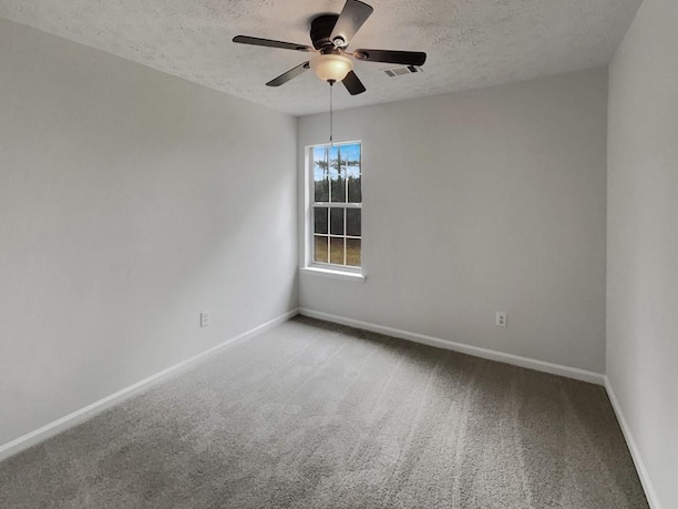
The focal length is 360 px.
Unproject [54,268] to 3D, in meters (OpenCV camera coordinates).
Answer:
(-1.76, 0.09, 2.23)

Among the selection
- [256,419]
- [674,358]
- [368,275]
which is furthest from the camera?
[368,275]

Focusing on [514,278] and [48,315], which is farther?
[514,278]

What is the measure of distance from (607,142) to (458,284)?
159 cm

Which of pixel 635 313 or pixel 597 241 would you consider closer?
pixel 635 313

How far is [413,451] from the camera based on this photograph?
2.05 m

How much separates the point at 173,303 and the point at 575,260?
3.27 m

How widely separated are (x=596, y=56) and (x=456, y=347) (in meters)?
2.54

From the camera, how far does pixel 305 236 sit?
444cm

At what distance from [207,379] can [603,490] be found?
267cm

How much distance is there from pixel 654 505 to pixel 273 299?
3385 mm

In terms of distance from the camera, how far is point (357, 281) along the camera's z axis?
400 centimetres

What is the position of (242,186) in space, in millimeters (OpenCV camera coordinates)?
(-967, -675, 3583)

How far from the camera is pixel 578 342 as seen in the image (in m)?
2.81

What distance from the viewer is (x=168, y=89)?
2826 millimetres

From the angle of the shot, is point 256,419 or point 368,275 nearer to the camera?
point 256,419

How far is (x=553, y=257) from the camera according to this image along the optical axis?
113 inches

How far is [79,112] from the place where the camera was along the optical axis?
2297mm

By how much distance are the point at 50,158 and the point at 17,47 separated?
60 cm

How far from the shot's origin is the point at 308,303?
4.43 m

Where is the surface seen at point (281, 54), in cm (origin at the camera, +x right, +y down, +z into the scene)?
(-39, -135, 243)

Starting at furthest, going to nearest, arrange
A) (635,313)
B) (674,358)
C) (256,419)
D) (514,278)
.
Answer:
(514,278) → (256,419) → (635,313) → (674,358)

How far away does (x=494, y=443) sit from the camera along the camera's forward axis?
2.11 metres
